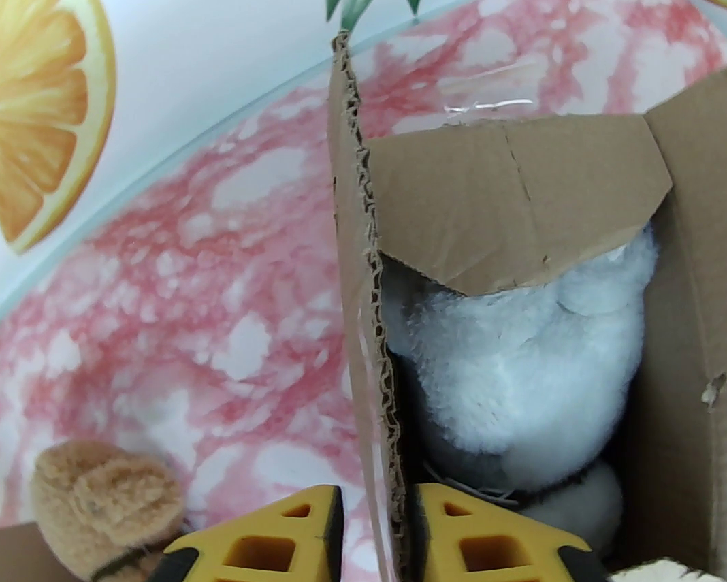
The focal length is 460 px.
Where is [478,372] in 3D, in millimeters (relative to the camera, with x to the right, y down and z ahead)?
(41, 30, 162)

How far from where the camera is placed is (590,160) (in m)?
0.146

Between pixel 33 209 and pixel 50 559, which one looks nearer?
pixel 50 559

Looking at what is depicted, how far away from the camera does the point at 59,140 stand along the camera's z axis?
29.0cm

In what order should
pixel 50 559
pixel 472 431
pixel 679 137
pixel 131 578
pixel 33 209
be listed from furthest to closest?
pixel 33 209, pixel 50 559, pixel 131 578, pixel 472 431, pixel 679 137

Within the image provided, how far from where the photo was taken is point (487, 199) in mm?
148

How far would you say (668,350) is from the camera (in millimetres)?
155

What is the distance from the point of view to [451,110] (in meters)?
0.344

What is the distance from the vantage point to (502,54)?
1.148ft

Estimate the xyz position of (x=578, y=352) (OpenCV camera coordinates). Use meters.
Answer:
(0.084, 0.025, 0.164)

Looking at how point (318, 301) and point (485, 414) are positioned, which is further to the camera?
point (318, 301)

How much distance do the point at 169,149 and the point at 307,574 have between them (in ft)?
1.294

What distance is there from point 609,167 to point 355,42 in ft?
1.038

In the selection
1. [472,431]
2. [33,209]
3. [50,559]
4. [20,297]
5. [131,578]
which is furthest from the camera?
[20,297]

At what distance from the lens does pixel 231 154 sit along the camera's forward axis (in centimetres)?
36.2

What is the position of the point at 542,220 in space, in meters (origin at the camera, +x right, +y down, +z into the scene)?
(0.059, -0.023, 0.144)

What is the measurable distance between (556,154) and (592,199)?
21 millimetres

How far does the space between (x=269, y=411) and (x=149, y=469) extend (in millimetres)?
106

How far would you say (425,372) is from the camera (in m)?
0.170

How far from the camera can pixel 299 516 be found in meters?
0.077

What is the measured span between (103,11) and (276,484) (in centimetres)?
35.1

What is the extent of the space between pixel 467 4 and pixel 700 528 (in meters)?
0.446

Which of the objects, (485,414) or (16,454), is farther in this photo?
(16,454)
